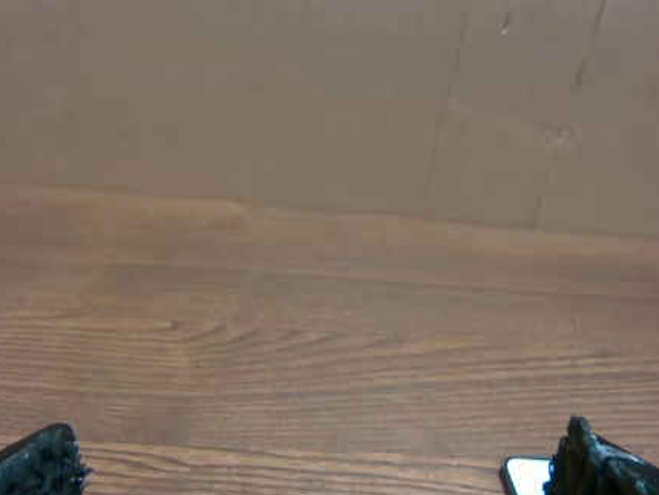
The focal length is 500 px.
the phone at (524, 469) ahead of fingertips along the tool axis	147 mm
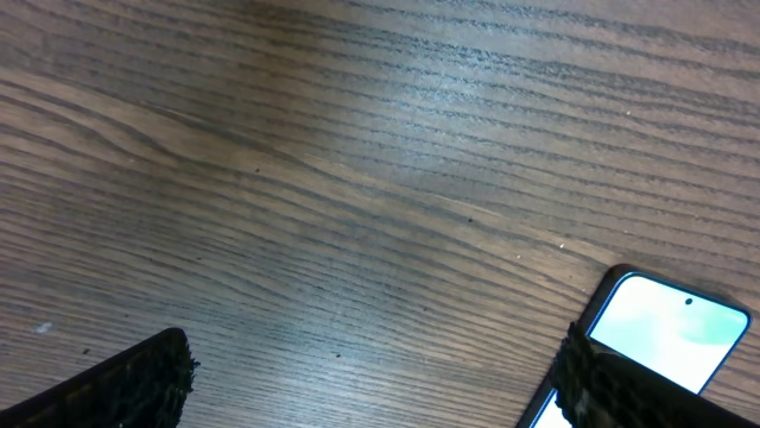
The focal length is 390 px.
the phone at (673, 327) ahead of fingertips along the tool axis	65 mm
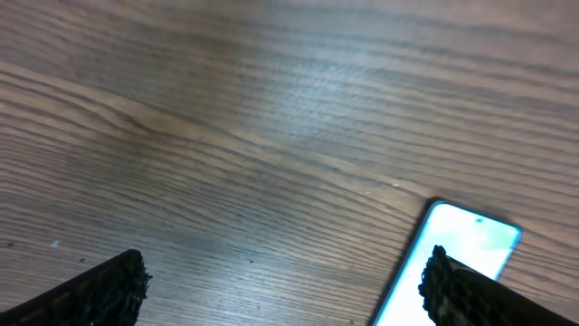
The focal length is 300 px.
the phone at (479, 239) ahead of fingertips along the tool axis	90 mm
